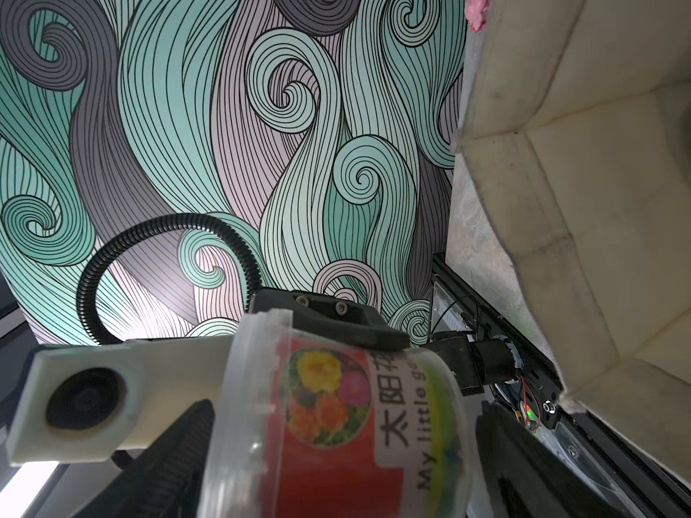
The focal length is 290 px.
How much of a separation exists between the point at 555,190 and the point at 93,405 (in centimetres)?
21.6

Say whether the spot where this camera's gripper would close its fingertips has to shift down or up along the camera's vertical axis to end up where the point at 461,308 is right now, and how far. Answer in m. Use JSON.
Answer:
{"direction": "down", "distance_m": 0.052}

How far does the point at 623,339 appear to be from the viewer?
0.134 m

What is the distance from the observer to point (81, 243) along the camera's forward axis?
61.0 cm

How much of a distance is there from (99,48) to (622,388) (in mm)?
763

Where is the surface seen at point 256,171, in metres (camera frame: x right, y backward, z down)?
(-0.186, -0.614, -0.173)

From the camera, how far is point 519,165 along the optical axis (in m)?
0.139

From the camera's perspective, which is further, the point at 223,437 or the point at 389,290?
the point at 389,290

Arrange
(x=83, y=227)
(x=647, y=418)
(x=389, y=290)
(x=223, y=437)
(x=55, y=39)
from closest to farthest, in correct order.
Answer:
(x=223, y=437) → (x=647, y=418) → (x=55, y=39) → (x=83, y=227) → (x=389, y=290)

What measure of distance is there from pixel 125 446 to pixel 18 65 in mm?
700

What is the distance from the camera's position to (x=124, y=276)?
64.7cm

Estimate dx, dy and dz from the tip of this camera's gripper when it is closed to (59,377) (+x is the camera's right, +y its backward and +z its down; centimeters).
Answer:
(-10.3, -0.9, -1.0)

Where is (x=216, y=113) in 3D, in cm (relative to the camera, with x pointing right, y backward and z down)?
(-24.9, -56.2, -26.3)

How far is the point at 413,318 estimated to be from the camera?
33.66 inches

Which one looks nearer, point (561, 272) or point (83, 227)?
point (561, 272)

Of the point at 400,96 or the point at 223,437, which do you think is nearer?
the point at 223,437

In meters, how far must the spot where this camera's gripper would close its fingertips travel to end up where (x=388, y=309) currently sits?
0.742

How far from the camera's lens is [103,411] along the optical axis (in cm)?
11.3

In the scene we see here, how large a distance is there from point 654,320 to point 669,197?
0.074 m

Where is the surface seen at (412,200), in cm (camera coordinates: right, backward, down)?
(16.3, -70.3, -13.4)

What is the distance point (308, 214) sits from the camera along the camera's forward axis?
26.37 inches

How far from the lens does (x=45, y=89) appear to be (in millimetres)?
507

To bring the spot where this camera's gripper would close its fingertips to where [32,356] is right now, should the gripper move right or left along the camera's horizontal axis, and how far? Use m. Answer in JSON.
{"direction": "left", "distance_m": 0.111}

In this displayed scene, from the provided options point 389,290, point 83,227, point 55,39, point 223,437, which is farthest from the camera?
point 389,290

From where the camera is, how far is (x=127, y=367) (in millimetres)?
119

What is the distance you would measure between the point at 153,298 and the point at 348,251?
466 mm

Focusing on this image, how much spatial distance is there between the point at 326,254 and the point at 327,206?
0.365ft
